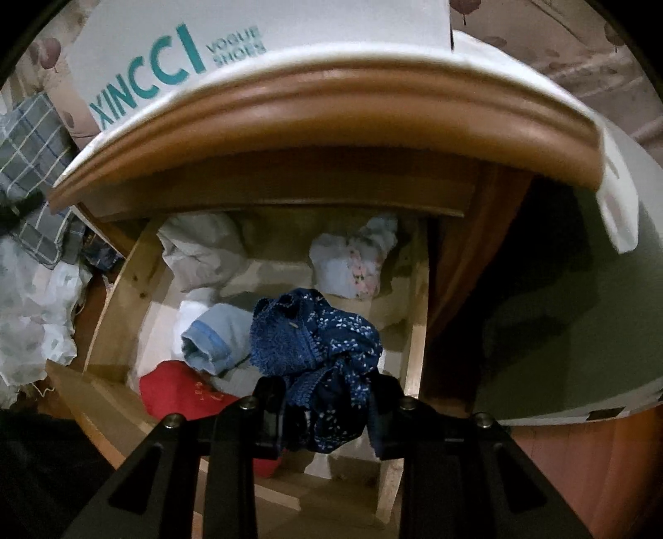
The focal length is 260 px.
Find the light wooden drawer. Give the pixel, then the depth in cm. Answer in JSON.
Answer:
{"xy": [120, 299], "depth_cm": 26.0}

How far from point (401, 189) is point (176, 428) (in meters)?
0.142

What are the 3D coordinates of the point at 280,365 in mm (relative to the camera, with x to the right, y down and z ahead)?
(-20, 34, 107)

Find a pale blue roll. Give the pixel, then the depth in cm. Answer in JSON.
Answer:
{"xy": [211, 339], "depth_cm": 19.0}

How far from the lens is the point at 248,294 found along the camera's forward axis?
27.4cm

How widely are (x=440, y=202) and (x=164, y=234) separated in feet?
0.914

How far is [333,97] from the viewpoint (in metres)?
0.064

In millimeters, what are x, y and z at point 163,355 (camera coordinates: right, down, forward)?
(-206, 88, 269)

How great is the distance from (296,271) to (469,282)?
18.7cm

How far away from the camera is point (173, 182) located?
0.145 m

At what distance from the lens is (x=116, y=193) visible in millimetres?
162

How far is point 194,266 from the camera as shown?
27.7cm

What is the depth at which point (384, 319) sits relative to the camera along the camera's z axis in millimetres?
247

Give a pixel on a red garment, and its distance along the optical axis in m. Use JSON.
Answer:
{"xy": [178, 390], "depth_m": 0.153}

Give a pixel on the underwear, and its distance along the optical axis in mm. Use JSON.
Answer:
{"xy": [319, 348], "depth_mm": 103}

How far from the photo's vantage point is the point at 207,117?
76mm

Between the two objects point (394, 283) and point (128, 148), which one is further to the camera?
point (394, 283)

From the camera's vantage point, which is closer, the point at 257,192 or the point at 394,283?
the point at 257,192

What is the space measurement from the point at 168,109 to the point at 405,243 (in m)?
0.257

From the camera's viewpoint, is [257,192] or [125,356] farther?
[125,356]

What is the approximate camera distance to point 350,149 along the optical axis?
0.349 ft
